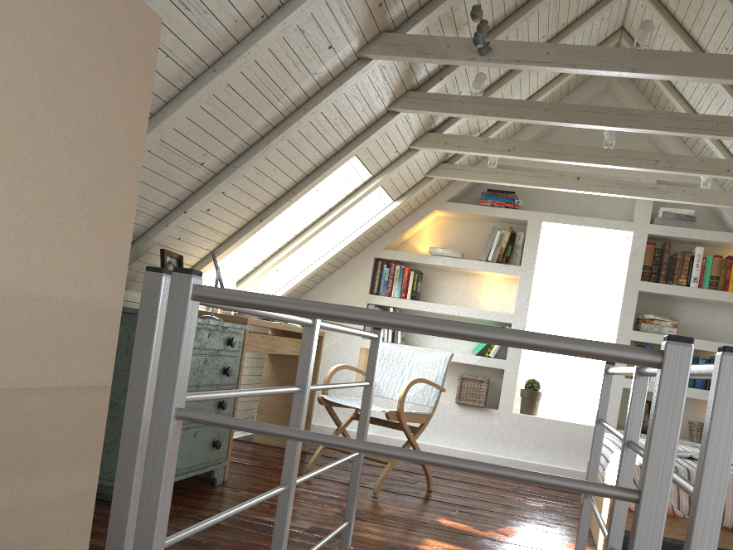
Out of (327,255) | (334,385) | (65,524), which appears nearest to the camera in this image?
(65,524)

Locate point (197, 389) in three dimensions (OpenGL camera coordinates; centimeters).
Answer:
(-71, -48, -306)

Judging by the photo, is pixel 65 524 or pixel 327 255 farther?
pixel 327 255

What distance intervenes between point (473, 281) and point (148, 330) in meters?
4.36

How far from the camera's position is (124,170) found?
1.97 m

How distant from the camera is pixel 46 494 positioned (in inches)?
69.3

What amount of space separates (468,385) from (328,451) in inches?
42.0

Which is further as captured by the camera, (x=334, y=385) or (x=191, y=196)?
(x=191, y=196)

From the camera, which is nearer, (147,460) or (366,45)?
(147,460)

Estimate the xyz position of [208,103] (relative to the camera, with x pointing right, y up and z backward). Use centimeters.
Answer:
(-55, 59, -266)

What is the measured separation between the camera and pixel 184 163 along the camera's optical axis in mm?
2889

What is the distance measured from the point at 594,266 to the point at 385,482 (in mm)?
2325

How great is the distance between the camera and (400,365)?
14.0 ft

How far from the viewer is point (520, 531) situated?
329cm

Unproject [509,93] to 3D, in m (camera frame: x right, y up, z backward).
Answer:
(0.84, 1.05, -4.40)

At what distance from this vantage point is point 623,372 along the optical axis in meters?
1.92

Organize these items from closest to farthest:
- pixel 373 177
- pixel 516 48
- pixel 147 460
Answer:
pixel 147 460 → pixel 516 48 → pixel 373 177

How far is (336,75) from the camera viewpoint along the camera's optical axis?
119 inches

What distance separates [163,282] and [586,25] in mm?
3624

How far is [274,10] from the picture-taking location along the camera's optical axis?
2456mm

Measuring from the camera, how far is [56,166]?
1712mm

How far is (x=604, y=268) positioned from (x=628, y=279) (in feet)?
1.33

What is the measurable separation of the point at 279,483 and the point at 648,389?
102 inches
